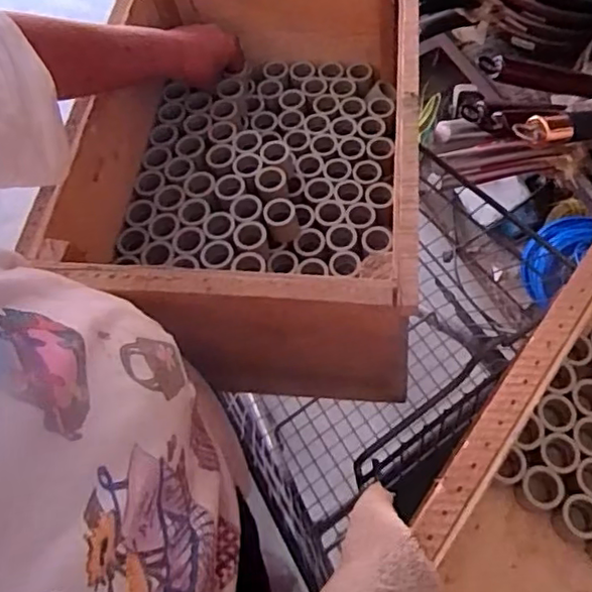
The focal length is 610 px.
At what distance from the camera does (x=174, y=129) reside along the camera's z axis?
0.68 metres

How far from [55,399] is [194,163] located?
0.41m

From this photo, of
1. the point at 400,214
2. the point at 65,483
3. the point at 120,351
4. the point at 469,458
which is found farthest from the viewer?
the point at 400,214

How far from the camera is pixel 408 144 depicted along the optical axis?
1.574ft

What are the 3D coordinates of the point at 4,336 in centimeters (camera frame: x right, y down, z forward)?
(-12.9, 1.6, 28.6)

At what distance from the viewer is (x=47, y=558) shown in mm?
254

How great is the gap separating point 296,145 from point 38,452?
0.50 meters

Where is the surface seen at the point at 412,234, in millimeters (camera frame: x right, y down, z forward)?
(88, -47, 451)

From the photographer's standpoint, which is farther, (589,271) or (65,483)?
(589,271)

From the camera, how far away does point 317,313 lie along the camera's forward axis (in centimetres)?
48.0

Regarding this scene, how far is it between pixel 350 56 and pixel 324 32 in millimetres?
49

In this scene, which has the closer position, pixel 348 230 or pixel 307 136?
pixel 348 230

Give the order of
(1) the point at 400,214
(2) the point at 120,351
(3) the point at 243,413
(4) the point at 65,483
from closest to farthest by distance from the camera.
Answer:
1. (4) the point at 65,483
2. (2) the point at 120,351
3. (1) the point at 400,214
4. (3) the point at 243,413

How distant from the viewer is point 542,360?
1.097ft

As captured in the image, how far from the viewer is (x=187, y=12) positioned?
26.95 inches

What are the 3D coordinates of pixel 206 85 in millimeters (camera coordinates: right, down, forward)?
(-106, -250, 702)

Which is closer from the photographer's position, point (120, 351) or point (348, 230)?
point (120, 351)

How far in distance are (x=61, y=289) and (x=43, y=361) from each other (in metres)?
0.09

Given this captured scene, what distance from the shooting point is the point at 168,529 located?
1.097 ft

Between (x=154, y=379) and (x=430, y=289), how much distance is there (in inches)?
31.40

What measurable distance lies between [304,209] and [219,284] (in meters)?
0.22

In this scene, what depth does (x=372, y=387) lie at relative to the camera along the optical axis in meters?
0.64

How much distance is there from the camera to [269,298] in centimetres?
44.7
